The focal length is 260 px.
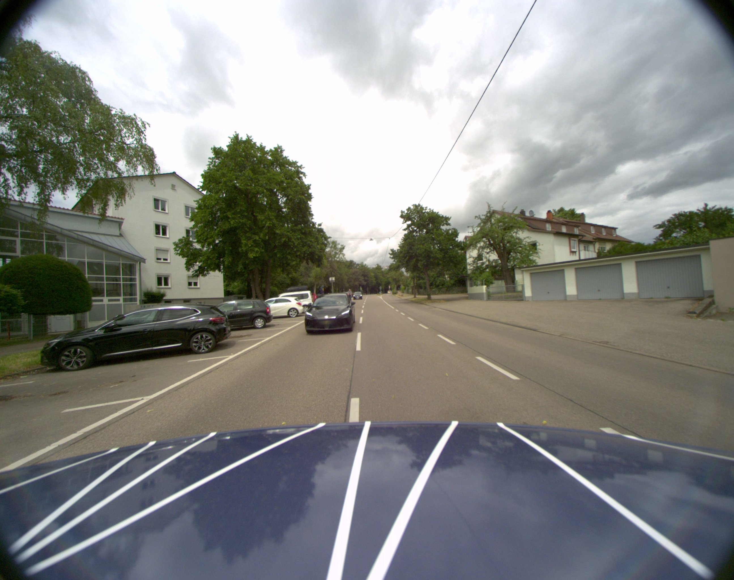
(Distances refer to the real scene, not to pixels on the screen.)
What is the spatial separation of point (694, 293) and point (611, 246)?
32.2 metres

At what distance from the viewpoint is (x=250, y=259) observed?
1993cm

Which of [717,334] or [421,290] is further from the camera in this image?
[421,290]

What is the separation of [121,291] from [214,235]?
25.2ft

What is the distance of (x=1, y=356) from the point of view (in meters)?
8.56

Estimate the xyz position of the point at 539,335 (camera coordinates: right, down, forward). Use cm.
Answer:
(573, 142, 864)

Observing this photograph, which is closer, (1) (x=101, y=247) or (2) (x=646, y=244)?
(1) (x=101, y=247)

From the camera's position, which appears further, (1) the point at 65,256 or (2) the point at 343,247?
(2) the point at 343,247

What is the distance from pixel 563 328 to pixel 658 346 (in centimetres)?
314

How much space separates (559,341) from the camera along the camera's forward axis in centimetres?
774

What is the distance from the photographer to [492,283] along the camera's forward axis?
24268mm

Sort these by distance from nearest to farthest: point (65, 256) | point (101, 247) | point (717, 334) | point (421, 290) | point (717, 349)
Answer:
point (717, 349)
point (717, 334)
point (101, 247)
point (65, 256)
point (421, 290)

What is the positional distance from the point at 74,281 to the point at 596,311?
82.8ft

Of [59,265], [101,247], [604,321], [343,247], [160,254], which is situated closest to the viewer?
[604,321]

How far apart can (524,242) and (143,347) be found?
31.2 metres

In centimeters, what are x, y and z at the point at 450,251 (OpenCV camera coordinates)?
(882, -443, 2751)

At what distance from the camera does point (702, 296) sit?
41.3ft

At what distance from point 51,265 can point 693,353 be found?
23.3 meters

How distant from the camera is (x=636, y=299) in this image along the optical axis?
14452 mm

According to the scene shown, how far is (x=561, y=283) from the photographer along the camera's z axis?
1756 cm

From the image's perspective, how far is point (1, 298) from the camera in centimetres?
1001

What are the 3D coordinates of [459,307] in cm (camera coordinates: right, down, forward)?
(717, 116, 2029)

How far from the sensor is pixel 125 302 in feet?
64.2
